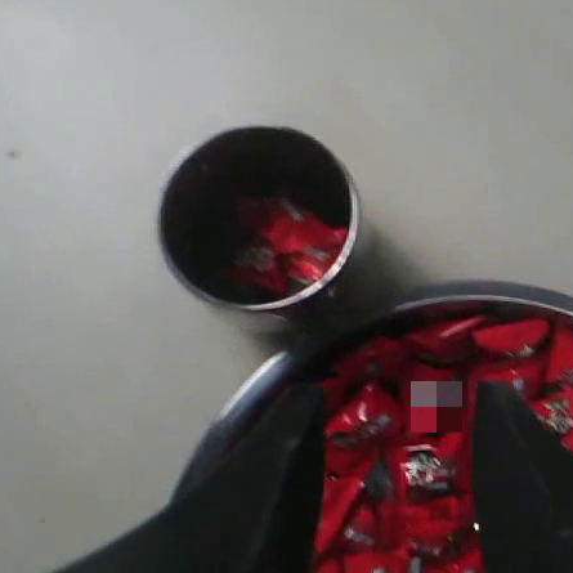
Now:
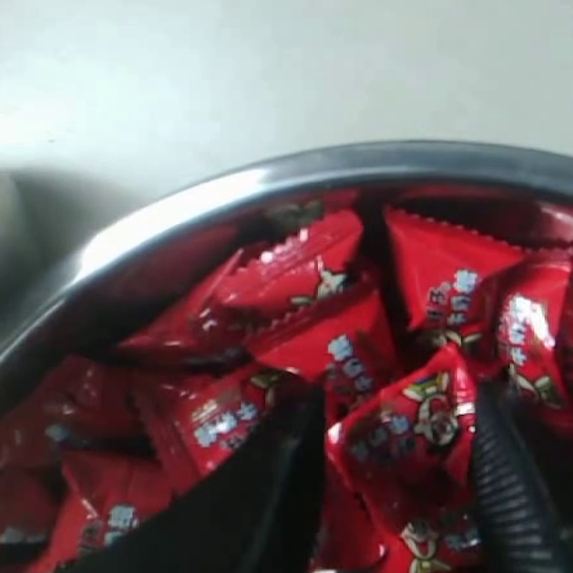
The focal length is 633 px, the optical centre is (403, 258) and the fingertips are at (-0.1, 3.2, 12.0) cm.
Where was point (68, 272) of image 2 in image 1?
[394, 304]
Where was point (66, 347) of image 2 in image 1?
[380, 331]
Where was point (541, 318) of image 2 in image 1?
out of view
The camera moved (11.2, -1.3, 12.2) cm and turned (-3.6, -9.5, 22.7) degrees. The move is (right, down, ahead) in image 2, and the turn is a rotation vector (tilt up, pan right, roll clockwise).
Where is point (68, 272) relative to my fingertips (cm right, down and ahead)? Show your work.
Match in image 1: (394, 304)
Lens distortion: small
With the camera's turn undone = (394, 304) rotated by (3.6, 9.5, -22.7) degrees = (508, 245)
Parallax in x = 508 - 68 = 440 px
Pixels from centre = 508 - 403 = 105 px
Depth = (focal length * move right - pixels from centre * move ahead) / parallax = (633 * 11.2 - 105 * 12.2) / 440 = (7089.6 - 1281) / 440 = 5808.6 / 440 = 13.2 cm
Right of the camera = (x - centre x) * depth / focal length = (68 - 403) * 13.2 / 633 = -7.0 cm
Down from the camera = (y - centre y) * depth / focal length = (272 - 258) * 13.2 / 633 = 0.3 cm
Offset = (right, down, depth) - fingertips = (-7.0, 0.3, 13.2) - (-0.1, 3.2, 12.0) = (-6.9, -2.9, 1.2) cm
Between the fingers? no
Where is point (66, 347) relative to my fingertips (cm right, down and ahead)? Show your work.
Match in image 1: (380, 331)
Lens distortion: small
With the camera's turn undone = (380, 331) rotated by (3.6, 9.5, -22.7) degrees = (505, 275)
Parallax in x = 505 - 66 = 439 px
Pixels from centre = 505 - 403 = 102 px
Depth = (focal length * move right - pixels from centre * move ahead) / parallax = (633 * 11.2 - 102 * 12.2) / 439 = (7089.6 - 1244.4) / 439 = 5845.2 / 439 = 13.3 cm
Right of the camera = (x - centre x) * depth / focal length = (66 - 403) * 13.3 / 633 = -7.1 cm
Down from the camera = (y - centre y) * depth / focal length = (347 - 258) * 13.3 / 633 = 1.9 cm
Offset = (right, down, depth) - fingertips = (-7.1, 1.9, 13.3) - (-0.1, 3.2, 12.0) = (-7.0, -1.3, 1.3) cm
Between the fingers? no
